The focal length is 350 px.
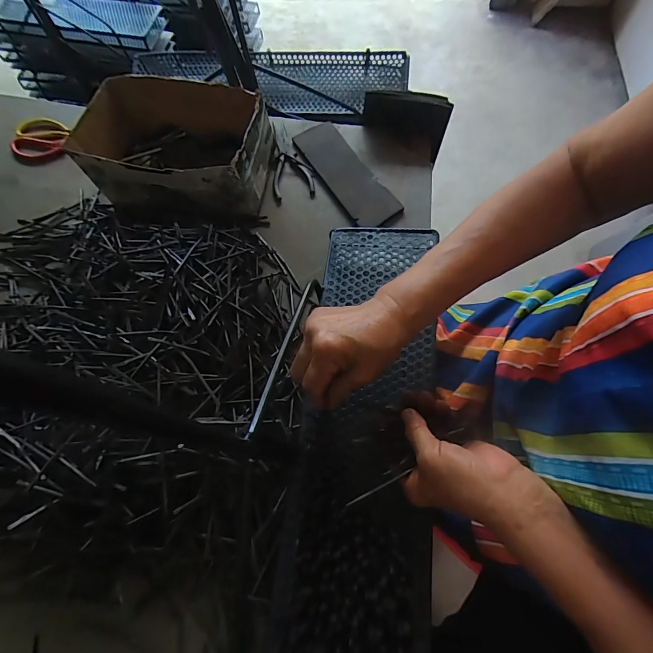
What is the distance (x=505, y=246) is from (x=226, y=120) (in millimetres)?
529

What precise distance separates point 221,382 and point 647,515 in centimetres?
39.0

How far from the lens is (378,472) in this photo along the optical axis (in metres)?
0.325

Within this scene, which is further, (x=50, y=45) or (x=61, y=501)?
(x=50, y=45)

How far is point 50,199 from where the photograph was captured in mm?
658

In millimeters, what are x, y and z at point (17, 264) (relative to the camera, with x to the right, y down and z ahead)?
(-519, -103, 595)

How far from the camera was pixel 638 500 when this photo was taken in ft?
0.678

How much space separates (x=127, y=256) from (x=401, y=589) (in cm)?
49.5

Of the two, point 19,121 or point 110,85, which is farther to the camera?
point 19,121

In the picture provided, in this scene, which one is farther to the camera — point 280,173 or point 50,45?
point 50,45

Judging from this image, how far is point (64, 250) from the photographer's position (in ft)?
1.939

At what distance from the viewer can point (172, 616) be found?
0.389m

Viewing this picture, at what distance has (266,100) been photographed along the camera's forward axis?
79.0cm

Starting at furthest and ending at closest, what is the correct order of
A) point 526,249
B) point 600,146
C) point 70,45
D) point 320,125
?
point 70,45, point 320,125, point 526,249, point 600,146

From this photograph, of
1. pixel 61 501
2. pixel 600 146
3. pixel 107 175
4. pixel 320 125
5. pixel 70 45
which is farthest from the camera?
pixel 70 45

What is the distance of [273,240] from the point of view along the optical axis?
0.585 m

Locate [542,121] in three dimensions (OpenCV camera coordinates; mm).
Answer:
(892, -846, 1463)

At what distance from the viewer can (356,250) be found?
0.478m

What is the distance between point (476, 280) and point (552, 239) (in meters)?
0.078

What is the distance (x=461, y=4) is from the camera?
178.5 centimetres

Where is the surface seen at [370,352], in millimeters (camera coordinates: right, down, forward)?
(37, 22, 298)

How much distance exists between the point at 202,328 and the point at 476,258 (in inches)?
12.67

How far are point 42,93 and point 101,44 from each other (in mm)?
421
